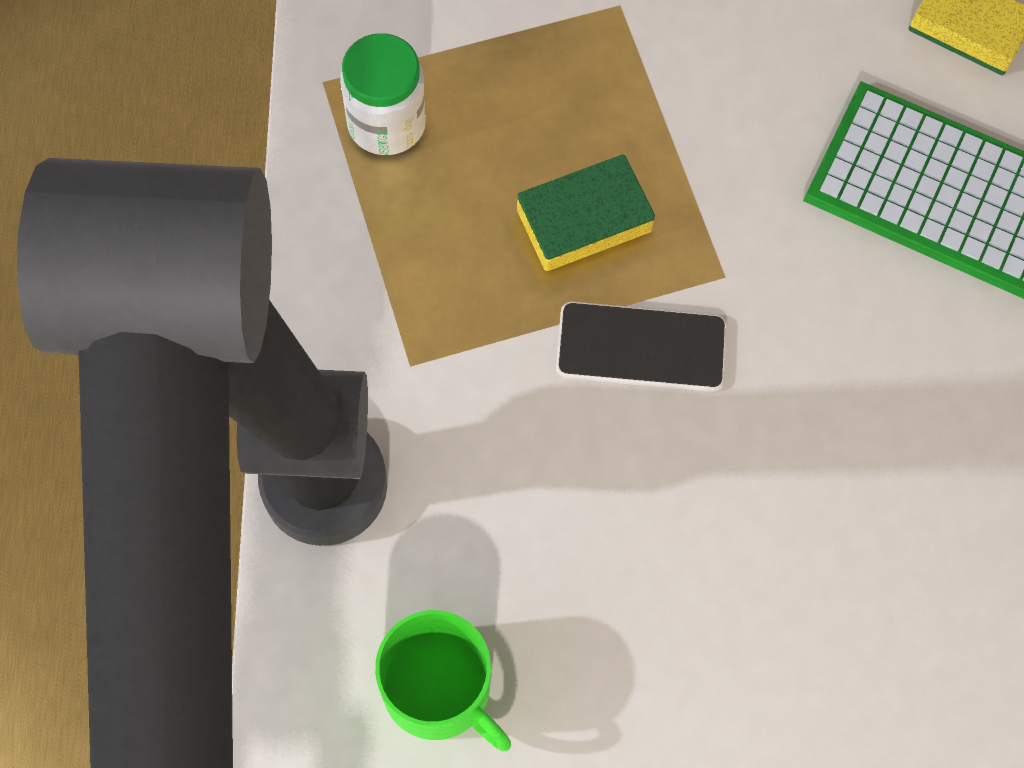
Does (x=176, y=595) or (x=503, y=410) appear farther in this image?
(x=503, y=410)

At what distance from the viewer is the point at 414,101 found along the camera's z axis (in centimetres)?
134.0

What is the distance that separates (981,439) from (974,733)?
0.25 m

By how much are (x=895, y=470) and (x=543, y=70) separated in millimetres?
478

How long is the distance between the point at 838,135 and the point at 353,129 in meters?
0.43

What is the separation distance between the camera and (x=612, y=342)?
134.2cm

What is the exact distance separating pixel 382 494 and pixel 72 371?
97.5 cm

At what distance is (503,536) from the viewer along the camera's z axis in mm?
1291

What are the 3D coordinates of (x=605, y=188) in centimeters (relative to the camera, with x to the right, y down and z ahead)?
(8.1, -16.9, 136.6)

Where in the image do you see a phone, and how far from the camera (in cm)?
(641, 346), 134.1 cm

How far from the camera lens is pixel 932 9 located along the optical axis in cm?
144.0

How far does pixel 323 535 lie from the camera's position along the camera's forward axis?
1.25 metres

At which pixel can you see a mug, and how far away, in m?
[437, 678], 1.247 m

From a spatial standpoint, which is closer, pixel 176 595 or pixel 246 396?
pixel 176 595

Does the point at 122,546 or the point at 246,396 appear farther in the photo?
the point at 246,396

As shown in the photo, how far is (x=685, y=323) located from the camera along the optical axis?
134.9cm

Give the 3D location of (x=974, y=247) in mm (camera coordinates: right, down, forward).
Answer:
(402, -119, 1369)

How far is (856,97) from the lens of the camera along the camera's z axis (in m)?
1.42

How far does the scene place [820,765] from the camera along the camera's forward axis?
1.23 m
